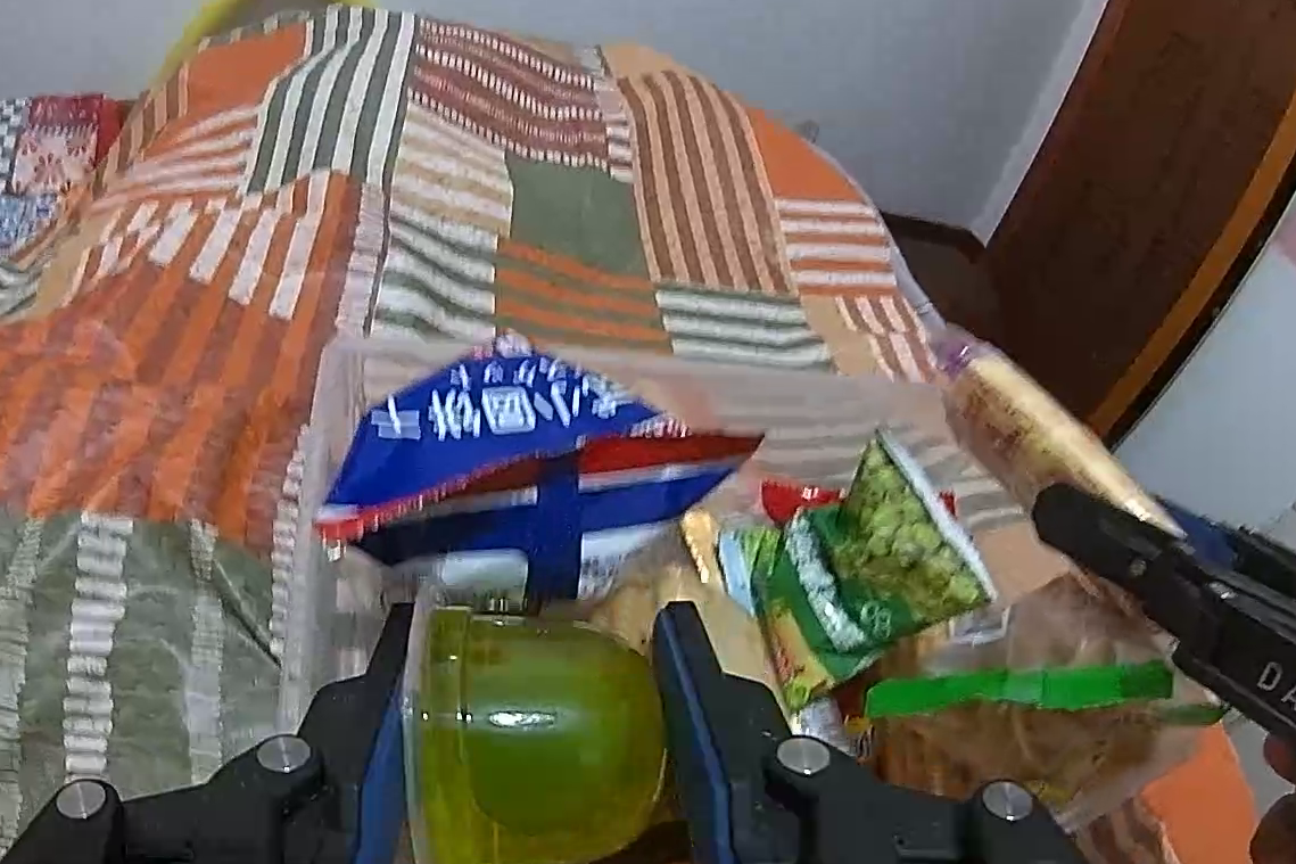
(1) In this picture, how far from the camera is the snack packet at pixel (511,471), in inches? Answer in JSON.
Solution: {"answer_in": 5.0}
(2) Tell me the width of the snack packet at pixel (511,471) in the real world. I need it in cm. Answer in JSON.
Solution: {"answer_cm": 6.2}
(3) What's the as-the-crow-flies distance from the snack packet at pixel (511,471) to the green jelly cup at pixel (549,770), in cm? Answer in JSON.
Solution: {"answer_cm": 5.3}
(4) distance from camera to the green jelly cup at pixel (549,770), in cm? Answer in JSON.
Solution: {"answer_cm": 9.5}
